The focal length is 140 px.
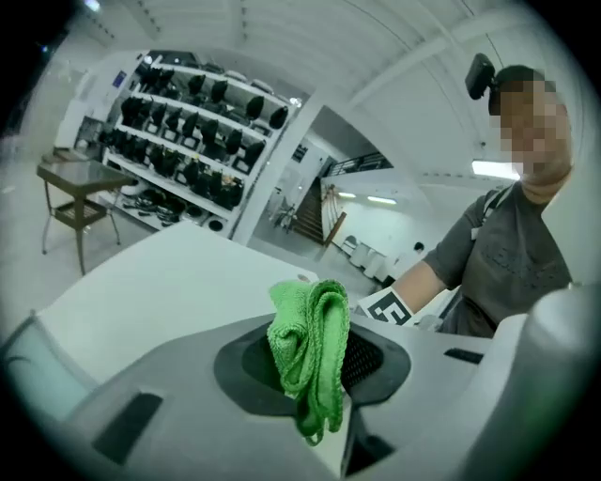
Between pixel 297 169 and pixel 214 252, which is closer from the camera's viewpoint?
pixel 214 252

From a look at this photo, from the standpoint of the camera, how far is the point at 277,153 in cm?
170.2

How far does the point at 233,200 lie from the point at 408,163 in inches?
120.32

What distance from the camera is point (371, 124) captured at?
182.7 centimetres

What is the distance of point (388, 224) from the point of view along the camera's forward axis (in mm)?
4085

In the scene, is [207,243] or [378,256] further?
[378,256]

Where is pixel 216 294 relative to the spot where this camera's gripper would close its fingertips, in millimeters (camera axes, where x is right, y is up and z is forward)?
(-200, -63, 155)

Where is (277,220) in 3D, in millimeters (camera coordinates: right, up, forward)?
(-730, 516, 3575)

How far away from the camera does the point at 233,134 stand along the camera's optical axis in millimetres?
1030

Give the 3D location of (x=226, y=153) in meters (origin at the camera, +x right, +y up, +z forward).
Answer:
(-0.831, 0.913, 1.244)

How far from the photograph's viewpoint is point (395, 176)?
3.23 m

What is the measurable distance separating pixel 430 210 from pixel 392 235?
1.26m

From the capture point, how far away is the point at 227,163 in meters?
1.31

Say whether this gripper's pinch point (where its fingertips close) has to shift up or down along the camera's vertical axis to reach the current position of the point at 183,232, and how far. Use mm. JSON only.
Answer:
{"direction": "up", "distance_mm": 79}

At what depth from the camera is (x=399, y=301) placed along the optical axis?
0.19 metres

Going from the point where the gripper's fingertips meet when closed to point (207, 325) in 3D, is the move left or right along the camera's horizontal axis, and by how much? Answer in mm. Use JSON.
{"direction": "left", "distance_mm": 177}

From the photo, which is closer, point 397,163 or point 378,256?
point 397,163

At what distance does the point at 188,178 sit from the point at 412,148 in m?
3.25

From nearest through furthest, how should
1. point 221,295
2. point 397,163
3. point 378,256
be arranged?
1. point 221,295
2. point 397,163
3. point 378,256

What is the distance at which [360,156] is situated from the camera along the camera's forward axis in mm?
5313

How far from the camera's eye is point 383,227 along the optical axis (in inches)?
164.81

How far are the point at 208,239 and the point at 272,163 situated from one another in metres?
1.65

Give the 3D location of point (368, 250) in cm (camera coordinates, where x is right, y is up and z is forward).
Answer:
(180.6, -28.9, 391.2)

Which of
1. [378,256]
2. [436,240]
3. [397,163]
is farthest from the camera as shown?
[378,256]

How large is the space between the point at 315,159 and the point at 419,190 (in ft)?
19.01

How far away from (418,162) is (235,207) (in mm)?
3178

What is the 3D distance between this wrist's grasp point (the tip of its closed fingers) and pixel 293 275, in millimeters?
434
